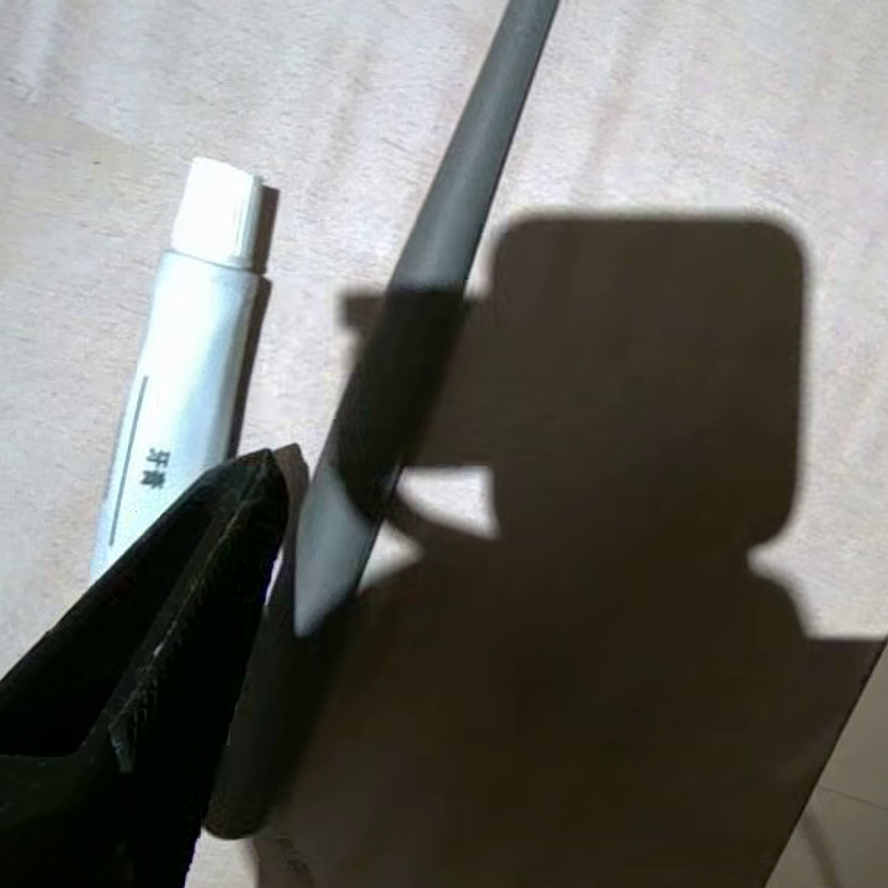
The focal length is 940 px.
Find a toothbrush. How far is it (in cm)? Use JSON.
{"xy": [441, 248], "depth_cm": 13.3}
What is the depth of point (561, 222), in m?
0.133
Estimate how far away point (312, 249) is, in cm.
13.2
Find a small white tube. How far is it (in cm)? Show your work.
Position in the image: (185, 366)
Edges: (137, 363), (248, 388)
Size in the image = √((248 − 137)² + (388 − 363)²) = 114 px
Physical size ≈ 1.4 cm
Depth = focal length × physical size ÷ size in the image = 940 × 1.4 ÷ 114 = 11.5 cm
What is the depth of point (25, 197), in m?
0.129
